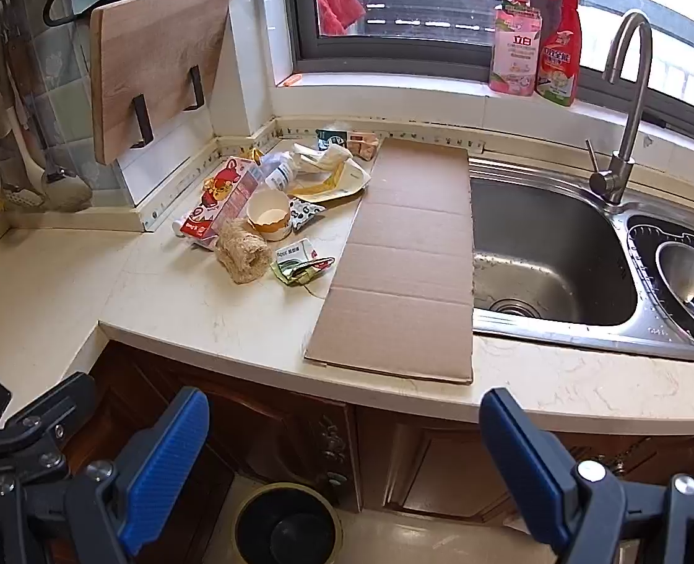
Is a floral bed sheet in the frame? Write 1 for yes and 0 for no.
0
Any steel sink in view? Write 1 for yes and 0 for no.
1
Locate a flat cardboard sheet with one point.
x=407, y=263
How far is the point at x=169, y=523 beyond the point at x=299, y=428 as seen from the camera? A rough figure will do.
Roughly 153mm farther from the camera.
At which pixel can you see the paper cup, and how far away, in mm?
x=270, y=215, 476mm
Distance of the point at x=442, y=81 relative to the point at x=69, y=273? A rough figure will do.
It's about 789mm.
